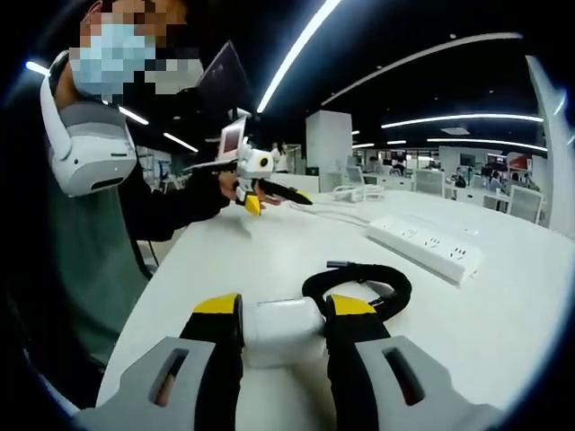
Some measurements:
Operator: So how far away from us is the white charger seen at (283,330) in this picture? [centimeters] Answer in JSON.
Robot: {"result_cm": 8.5}
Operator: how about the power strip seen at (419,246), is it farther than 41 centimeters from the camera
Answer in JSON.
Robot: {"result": false}
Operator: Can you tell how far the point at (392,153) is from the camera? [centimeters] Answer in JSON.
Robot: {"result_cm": 491.9}
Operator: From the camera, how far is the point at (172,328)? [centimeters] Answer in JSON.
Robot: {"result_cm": 11.6}
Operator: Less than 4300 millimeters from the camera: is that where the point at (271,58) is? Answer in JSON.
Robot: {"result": true}
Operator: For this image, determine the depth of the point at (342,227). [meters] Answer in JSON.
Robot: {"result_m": 0.414}
